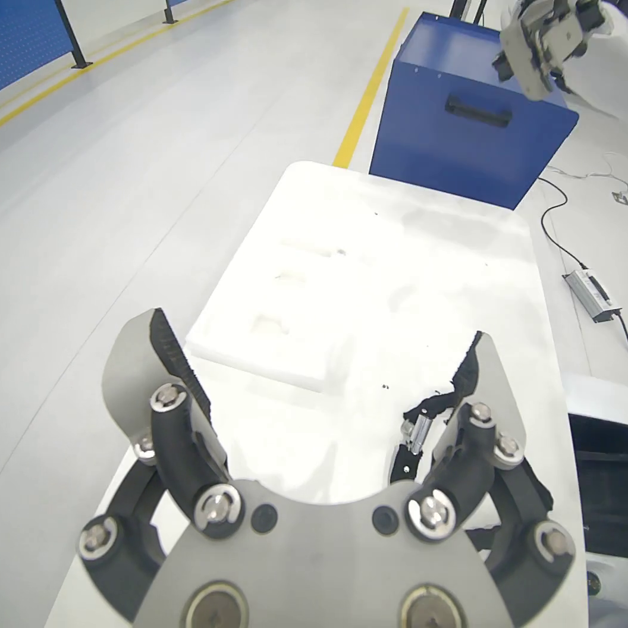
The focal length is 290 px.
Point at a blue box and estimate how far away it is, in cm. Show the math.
Location: (460, 131)
Edge pixels: (387, 90), (567, 134)
Span in pixels = sqrt((567 - 387)**2 + (134 - 90)**2) = 185 px
True span ~ 40.6 cm
Distance = focal length * true span / span in pixels = 290 * 40.6 / 185 = 63.6 cm
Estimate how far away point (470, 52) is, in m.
0.711
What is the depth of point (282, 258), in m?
0.498
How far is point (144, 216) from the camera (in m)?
1.397
